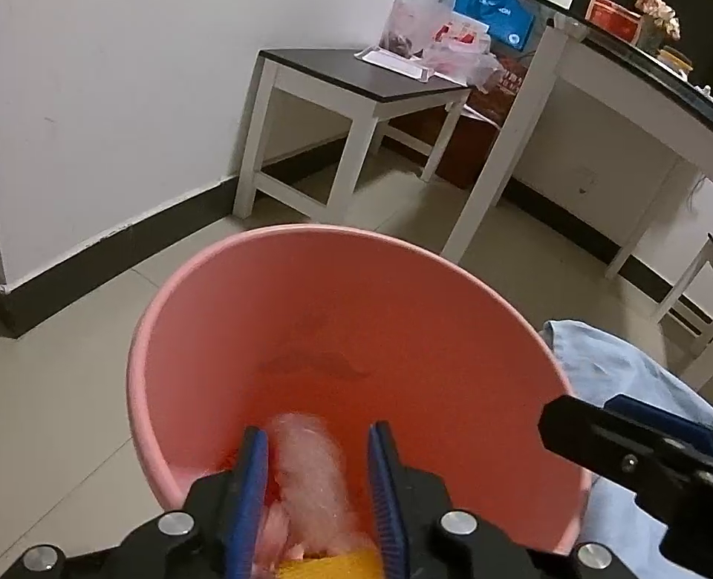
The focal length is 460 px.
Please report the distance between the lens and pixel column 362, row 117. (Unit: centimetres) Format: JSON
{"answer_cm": 89.0}
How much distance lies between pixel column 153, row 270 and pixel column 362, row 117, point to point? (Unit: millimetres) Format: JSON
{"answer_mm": 548}
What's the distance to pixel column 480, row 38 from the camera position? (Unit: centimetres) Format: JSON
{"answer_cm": 154.9}
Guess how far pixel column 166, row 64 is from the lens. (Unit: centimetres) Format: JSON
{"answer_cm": 69.7}
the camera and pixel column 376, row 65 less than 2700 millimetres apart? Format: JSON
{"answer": true}
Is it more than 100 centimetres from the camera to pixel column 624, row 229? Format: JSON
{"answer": true}
